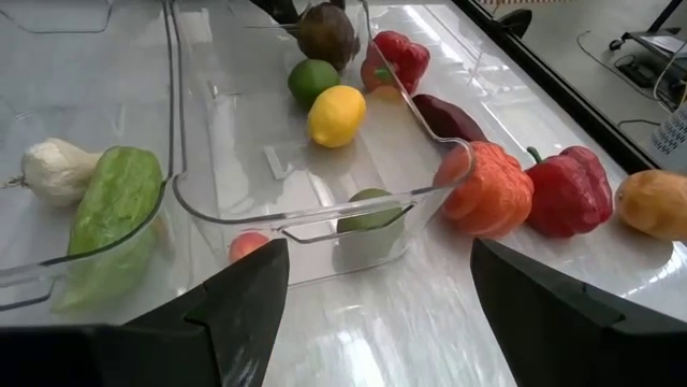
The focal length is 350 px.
Since the red pepper at (571,199) won't move, the yellow fruit at (337,111) must go to the right in the image to meet it.
Along the image's vertical axis, the yellow fruit at (337,111) is displaced from the red pepper at (571,199) in this direction: up.
